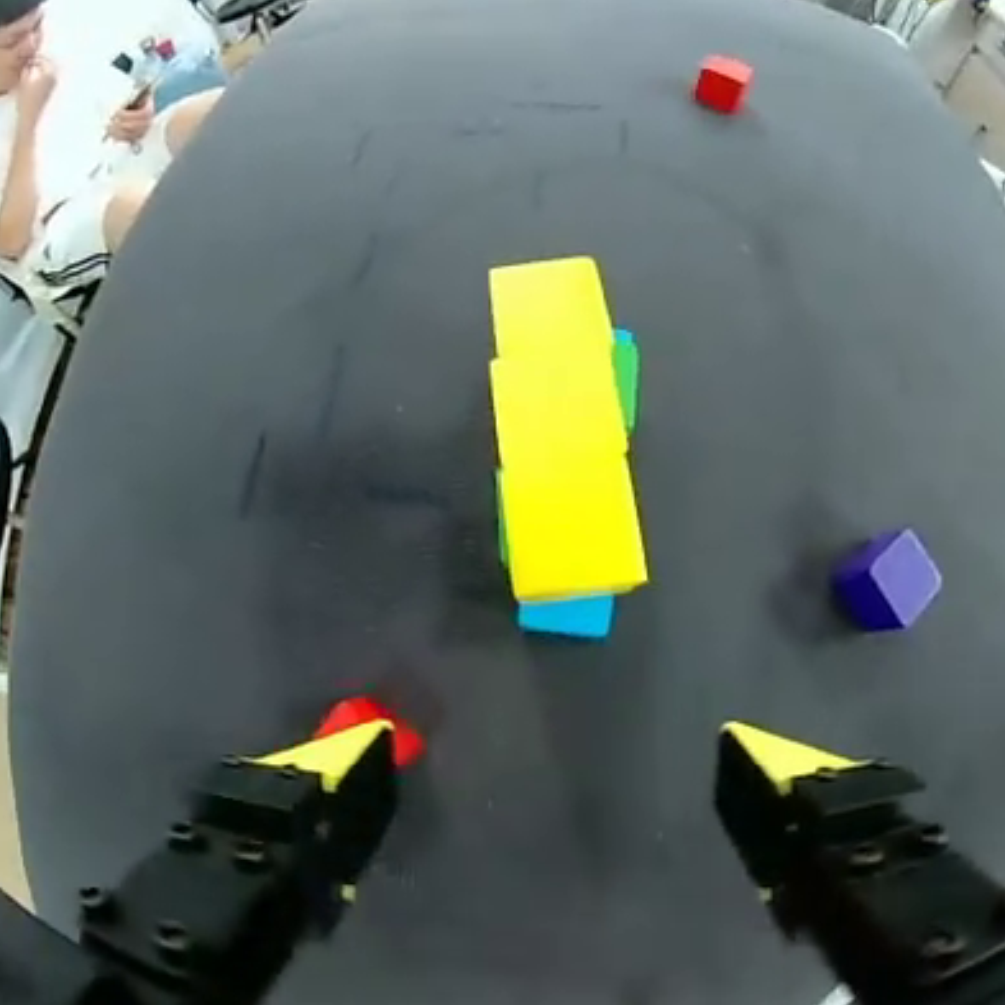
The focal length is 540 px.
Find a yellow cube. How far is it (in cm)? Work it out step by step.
Location: (571, 507)
Edge pixels: (564, 459), (580, 593)
Size in pixels = sqrt((580 - 564)^2 + (593 - 459)^2) = 135 px
Real size: about 3.2 cm
Depth = focal length * real size / size in pixels = 540 * 3.2 / 135 = 12.8 cm
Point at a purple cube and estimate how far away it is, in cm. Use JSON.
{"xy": [891, 581], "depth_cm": 18.2}
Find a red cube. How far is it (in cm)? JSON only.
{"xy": [724, 83], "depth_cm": 25.0}
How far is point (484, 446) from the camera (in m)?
0.223
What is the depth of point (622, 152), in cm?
26.1
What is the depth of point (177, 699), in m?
0.197
